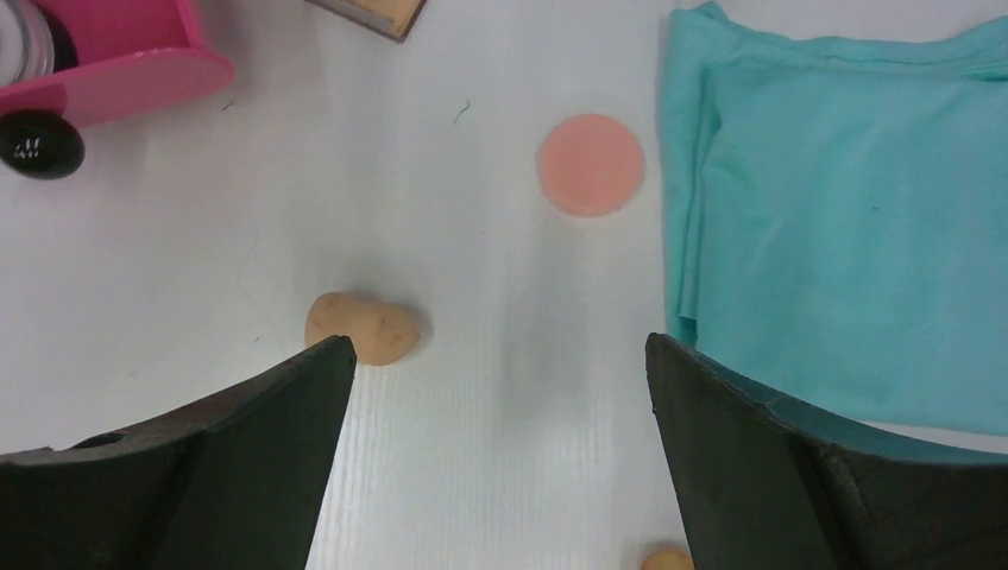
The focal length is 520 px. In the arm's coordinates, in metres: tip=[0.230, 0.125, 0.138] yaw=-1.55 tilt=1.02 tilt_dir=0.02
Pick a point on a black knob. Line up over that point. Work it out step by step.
Black knob: at (39, 139)
Going straight down, the gripper lands at: (501, 349)
Gap right in the picture: about -0.197 m
Gap up in the picture: about 0.089 m
Picture right, in the arm's axes = (cos(yaw), sin(yaw)) = (cos(-1.55), sin(-1.55)) = (0.021, -1.000)
Picture up, in the arm's axes = (-sin(yaw), cos(yaw)) = (1.000, 0.021)
Move = gap right * picture right + gap up * picture up = -0.197 * (0.021, -1.000) + 0.089 * (1.000, 0.021) = (0.085, 0.199) m
New position = tip + move = (0.230, 0.125) + (0.085, 0.199) = (0.315, 0.324) m
Distance to move = sqrt(0.085^2 + 0.199^2) = 0.216 m
Lined up before moving (within 0.02 m)? 0.216 >= 0.02, so no
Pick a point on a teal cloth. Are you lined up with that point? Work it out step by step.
Teal cloth: at (835, 135)
Going straight down, the gripper lands at: (501, 349)
Gap right in the picture: about 0.180 m
Gap up in the picture: about 0.112 m
Picture right, in the arm's axes = (cos(yaw), sin(yaw)) = (cos(-1.55), sin(-1.55)) = (0.021, -1.000)
Picture up, in the arm's axes = (-sin(yaw), cos(yaw)) = (1.000, 0.021)
Move = gap right * picture right + gap up * picture up = 0.180 * (0.021, -1.000) + 0.112 * (1.000, 0.021) = (0.116, -0.178) m
New position = tip + move = (0.230, 0.125) + (0.116, -0.178) = (0.346, -0.053) m
Distance to move = sqrt(0.116^2 + (-0.178)^2) = 0.212 m
Lined up (within 0.02 m)? 0.212 >= 0.02, so no
